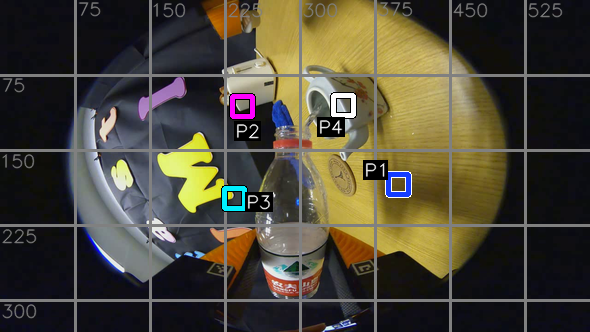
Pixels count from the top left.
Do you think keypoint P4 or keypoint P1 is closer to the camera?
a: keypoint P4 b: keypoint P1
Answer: a
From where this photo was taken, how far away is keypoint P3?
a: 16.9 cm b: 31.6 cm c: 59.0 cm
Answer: c
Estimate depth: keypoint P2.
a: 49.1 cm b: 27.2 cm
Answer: a
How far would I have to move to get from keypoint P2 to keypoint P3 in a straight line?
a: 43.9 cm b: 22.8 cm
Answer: a
